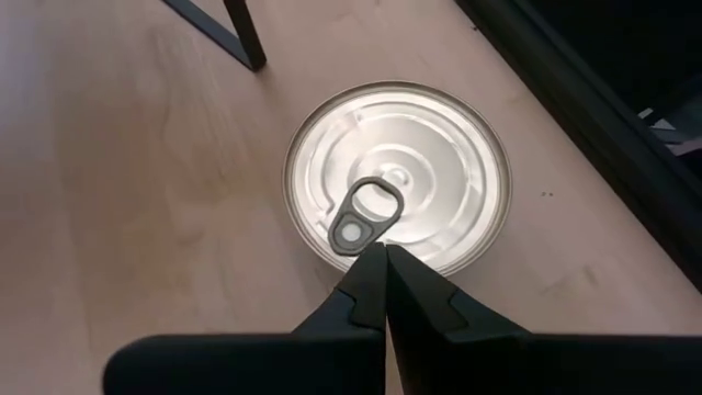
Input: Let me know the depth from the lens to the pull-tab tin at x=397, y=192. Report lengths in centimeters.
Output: About 14.5 cm.
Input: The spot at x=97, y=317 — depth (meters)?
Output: About 0.159 m.
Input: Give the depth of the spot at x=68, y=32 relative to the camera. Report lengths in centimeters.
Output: About 23.1 cm.
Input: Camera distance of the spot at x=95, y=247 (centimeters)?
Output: About 17.2 cm.
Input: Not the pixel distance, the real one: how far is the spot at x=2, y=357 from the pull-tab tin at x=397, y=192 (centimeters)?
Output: About 18.3 cm.
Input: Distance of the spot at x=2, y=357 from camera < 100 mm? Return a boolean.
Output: False
